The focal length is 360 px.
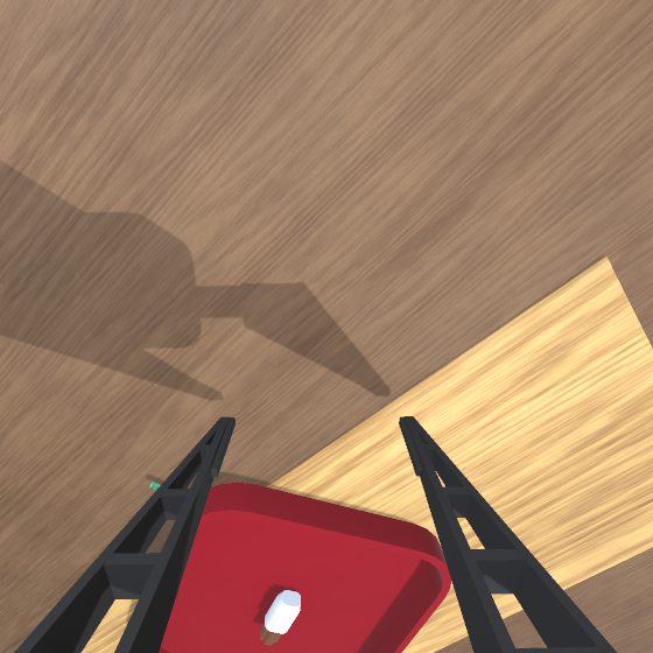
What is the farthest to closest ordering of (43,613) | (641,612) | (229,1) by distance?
(641,612) → (43,613) → (229,1)

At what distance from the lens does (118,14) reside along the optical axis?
4.72 inches

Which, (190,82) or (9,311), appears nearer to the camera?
(190,82)

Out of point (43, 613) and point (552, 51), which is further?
point (43, 613)

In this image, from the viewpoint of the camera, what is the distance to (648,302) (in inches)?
6.68

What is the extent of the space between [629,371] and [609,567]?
158 mm

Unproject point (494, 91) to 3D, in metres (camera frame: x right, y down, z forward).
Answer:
(0.062, -0.087, 0.133)

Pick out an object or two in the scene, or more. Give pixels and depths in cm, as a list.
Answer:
- tray [320,569]: 22.8 cm
- plug [280,616]: 22.6 cm

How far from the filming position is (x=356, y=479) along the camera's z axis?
0.668 feet

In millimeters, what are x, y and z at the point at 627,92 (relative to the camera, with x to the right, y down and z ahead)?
(113, -88, 135)

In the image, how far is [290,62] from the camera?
12.7cm

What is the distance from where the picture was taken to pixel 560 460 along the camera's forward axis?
0.205m

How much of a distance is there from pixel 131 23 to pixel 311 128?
2.66 inches

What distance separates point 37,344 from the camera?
0.164 metres

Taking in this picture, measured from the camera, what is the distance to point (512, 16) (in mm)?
125

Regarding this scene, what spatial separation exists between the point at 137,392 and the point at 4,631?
0.741 ft

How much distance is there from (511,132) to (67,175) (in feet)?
0.562

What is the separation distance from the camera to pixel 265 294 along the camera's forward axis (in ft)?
0.524
